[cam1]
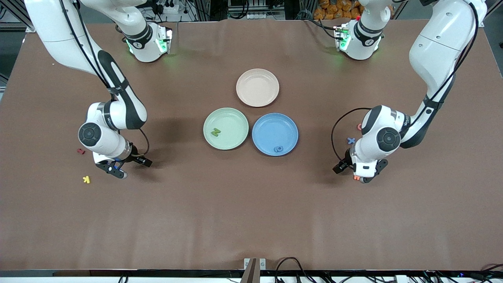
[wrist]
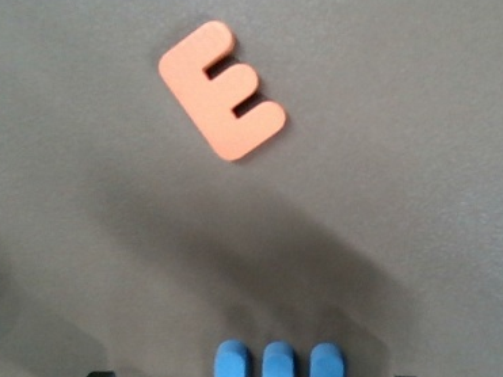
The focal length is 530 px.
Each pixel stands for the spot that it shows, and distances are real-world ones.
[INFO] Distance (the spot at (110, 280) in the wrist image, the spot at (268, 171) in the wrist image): 2.2 inches
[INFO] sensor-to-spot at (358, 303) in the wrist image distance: 5.8 inches
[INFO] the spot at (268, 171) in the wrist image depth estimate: 5.6 inches
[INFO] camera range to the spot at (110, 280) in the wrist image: 6.0 inches
